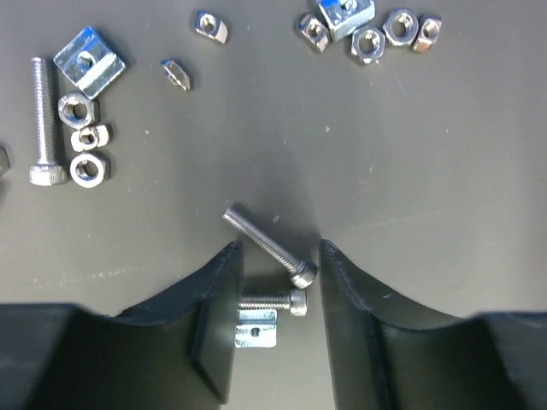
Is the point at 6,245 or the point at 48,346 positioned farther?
the point at 6,245

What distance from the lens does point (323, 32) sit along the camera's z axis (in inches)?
5.23

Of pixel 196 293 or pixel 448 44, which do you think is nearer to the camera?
pixel 196 293

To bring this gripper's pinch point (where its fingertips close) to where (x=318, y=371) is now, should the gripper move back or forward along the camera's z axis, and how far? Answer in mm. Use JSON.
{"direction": "forward", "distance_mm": 20}

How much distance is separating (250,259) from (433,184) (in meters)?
0.09

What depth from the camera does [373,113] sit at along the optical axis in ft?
0.47

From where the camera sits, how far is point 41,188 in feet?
0.46

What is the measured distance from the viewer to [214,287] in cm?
9.1

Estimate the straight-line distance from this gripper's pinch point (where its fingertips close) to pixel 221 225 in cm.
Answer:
2.8

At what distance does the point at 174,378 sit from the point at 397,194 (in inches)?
4.79

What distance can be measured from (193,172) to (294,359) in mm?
104

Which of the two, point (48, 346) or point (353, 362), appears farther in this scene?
point (353, 362)

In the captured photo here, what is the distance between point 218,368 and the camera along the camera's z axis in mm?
92

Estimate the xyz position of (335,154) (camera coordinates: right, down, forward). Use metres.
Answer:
(0.025, -0.022, 0.146)

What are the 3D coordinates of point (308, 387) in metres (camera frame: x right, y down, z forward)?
(0.016, 0.094, 0.170)

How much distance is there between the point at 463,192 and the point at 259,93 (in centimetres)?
10.3

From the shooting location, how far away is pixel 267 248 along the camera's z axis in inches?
6.01

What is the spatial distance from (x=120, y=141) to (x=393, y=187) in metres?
0.12

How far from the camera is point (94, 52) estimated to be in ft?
0.41

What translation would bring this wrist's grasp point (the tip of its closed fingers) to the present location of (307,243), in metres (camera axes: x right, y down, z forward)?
(0.013, -0.002, 0.005)

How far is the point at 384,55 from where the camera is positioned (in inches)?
5.46

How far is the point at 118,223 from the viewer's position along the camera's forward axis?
14.6cm

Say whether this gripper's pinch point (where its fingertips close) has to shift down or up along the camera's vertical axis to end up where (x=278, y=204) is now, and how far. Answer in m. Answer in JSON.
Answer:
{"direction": "up", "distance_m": 0.020}

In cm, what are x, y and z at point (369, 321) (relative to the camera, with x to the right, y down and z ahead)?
(1.8, 2.2, 6.4)

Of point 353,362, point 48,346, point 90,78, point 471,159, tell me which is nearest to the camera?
point 48,346

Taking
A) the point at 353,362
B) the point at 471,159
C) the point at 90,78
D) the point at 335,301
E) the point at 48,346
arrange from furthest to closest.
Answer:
the point at 471,159, the point at 90,78, the point at 335,301, the point at 353,362, the point at 48,346

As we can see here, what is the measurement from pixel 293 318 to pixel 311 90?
106 mm
